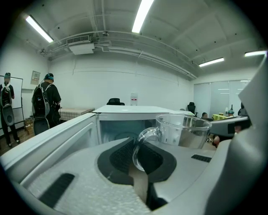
More than 5.2 m between the camera and the spot at (162, 74)? True or false?

false

How far is the spot at (84, 130) from where the picture was taken?

about 0.13 m

Given the spot at (184, 76) and the spot at (127, 57), return the one farther from the camera.

the spot at (184, 76)

Checking: how far is the spot at (162, 74) from the spot at (79, 80)?

about 3.54 m

depth of the spot at (149, 82)

about 2.49 m

